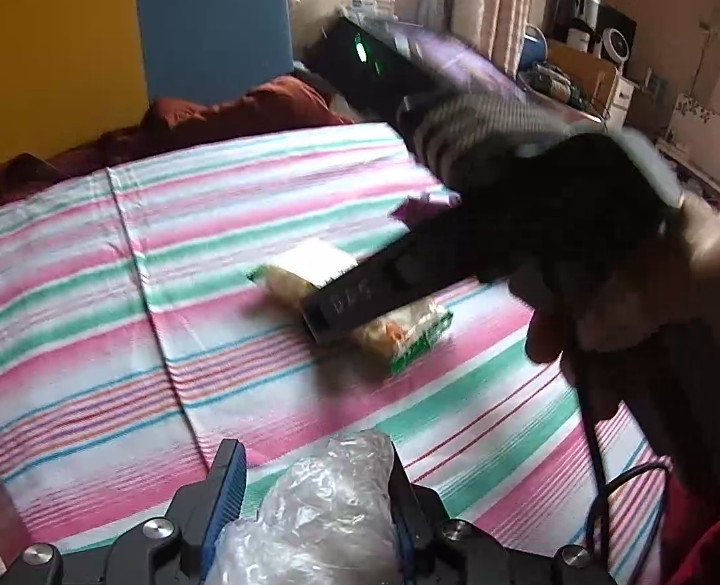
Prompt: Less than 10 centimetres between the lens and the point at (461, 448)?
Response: no

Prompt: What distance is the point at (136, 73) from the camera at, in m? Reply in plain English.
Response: The point at (136, 73) sits 0.728 metres from the camera.

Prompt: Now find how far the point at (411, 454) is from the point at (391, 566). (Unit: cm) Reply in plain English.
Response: Straight-line distance, the point at (391, 566) to the point at (411, 454): 10.0 centimetres.

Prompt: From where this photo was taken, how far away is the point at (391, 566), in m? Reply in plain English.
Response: In camera coordinates, the point at (391, 566) has a depth of 0.079 metres.

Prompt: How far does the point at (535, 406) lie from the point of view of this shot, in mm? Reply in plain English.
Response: Relative to the camera, the point at (535, 406) sits at a depth of 209 millimetres.

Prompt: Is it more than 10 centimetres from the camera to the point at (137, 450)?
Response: yes

